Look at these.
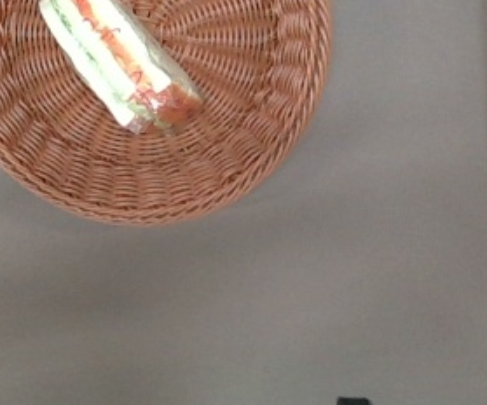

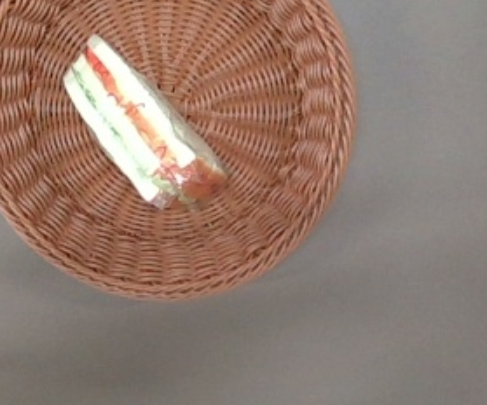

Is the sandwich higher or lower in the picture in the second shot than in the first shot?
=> lower
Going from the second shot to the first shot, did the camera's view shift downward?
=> yes
